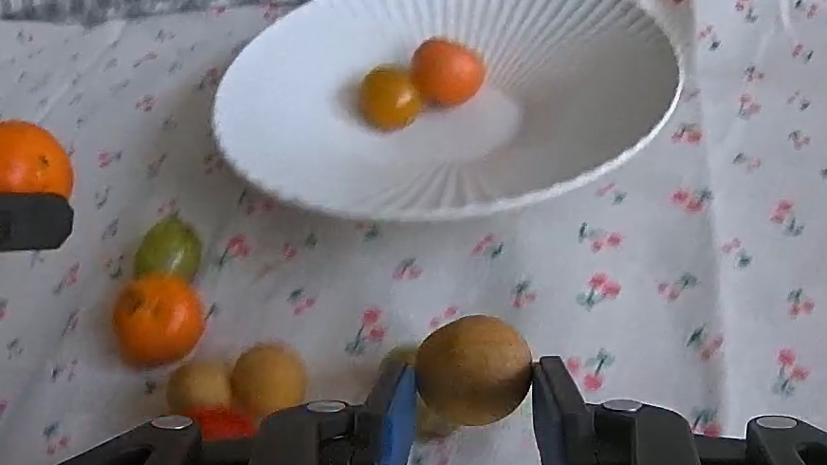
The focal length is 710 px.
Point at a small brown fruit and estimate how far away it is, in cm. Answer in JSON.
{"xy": [474, 382], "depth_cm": 13.5}
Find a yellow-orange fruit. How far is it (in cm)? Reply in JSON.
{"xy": [389, 98], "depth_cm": 32.7}
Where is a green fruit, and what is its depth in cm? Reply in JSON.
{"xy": [169, 245], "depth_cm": 26.5}
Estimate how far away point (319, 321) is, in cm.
26.1
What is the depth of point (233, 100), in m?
0.310
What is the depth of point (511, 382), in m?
0.135
